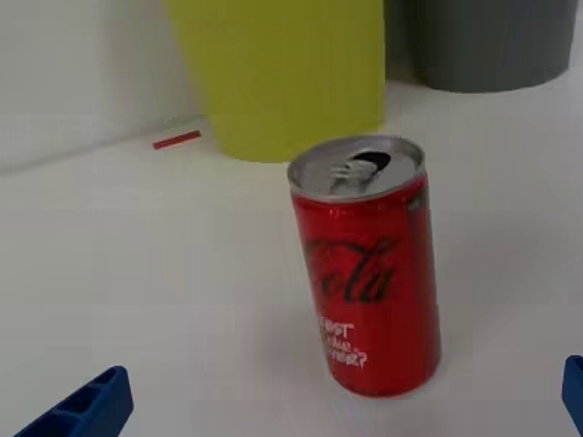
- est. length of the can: 11.1 centimetres
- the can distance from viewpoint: 21.5 centimetres
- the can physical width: 5.0 centimetres
